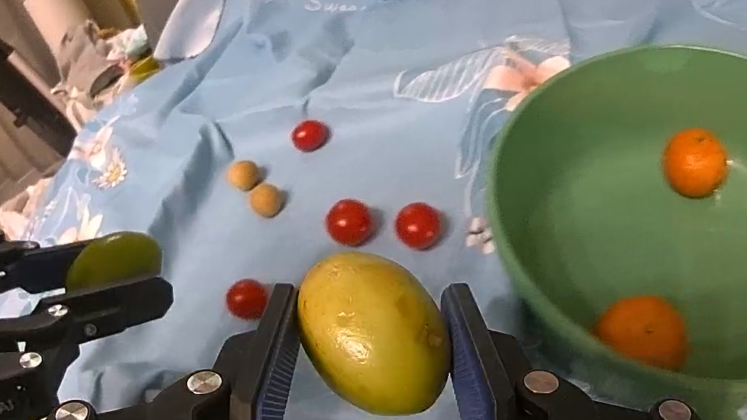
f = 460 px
So in this shot, is the yellow-green fruit at (372, 327) right or left of the green fruit at (119, 256)?
right

Is the yellow-green fruit at (372, 327) over 0.06 m across?
No

The yellow-green fruit at (372, 327) is fixed in place. Closer to the camera or farther from it: which way does the green fruit at (119, 256) have to go to reach it?
closer

